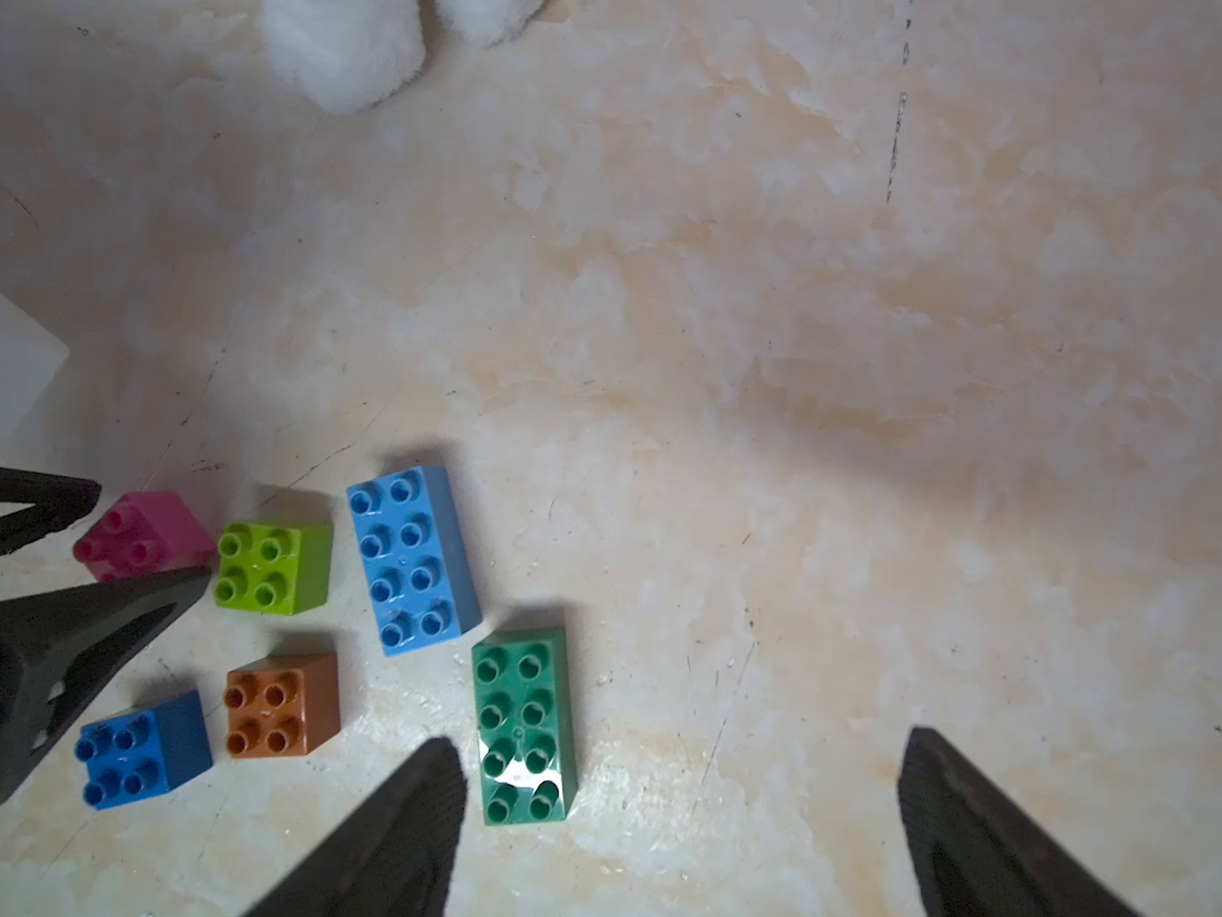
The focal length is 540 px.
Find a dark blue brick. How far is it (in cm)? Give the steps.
Pixel: (139, 748)
Edge pixels: (129, 713), (157, 796)
Size in pixels = sqrt((157 - 129)^2 + (796 - 713)^2) = 88 px
True size: about 3.3 cm
Distance from the camera = focal length * true size / size in pixels = 540 * 3.3 / 88 = 20.2 cm
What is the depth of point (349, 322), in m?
0.234
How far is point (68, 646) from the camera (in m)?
0.158
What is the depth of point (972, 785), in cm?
7.9
